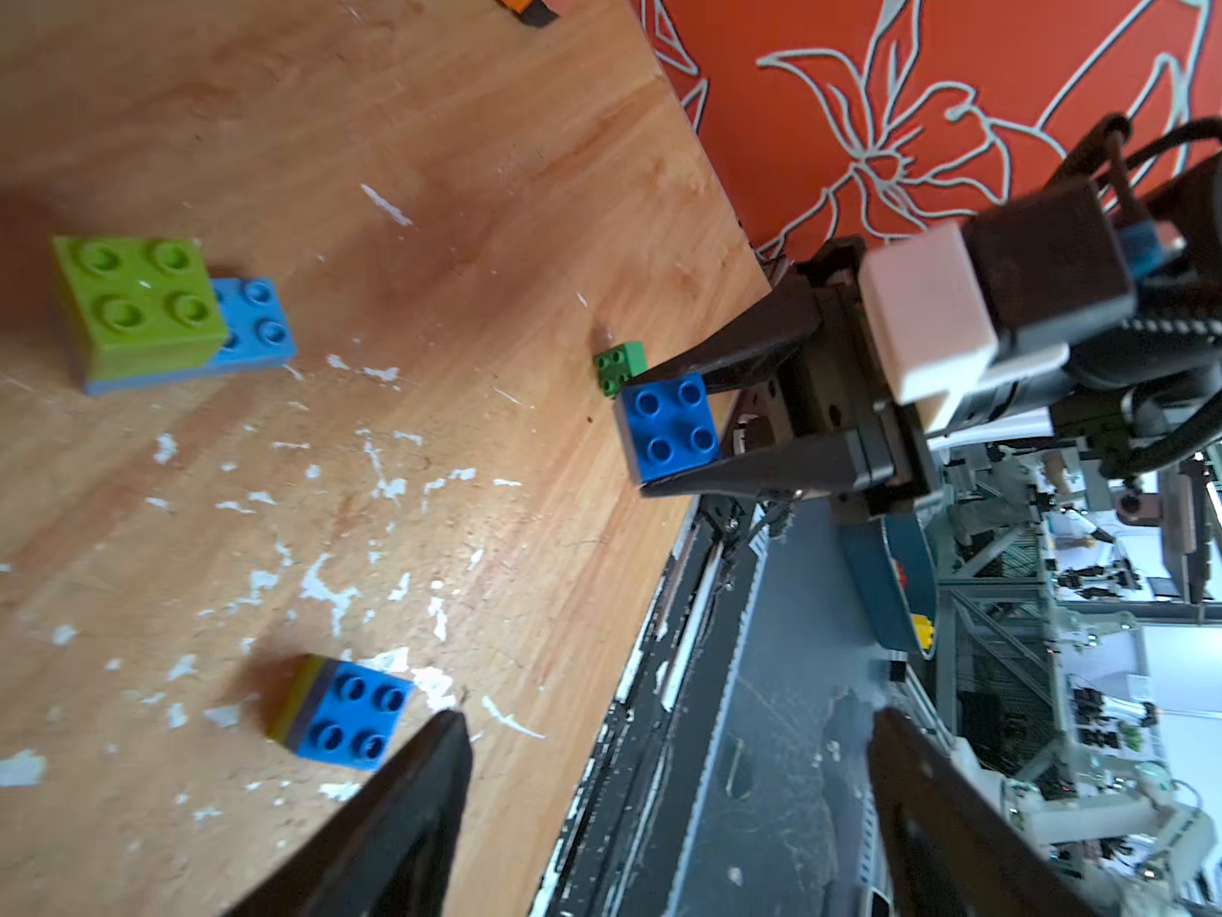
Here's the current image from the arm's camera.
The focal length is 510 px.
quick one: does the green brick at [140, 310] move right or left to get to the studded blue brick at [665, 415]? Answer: right
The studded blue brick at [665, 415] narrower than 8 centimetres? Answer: yes
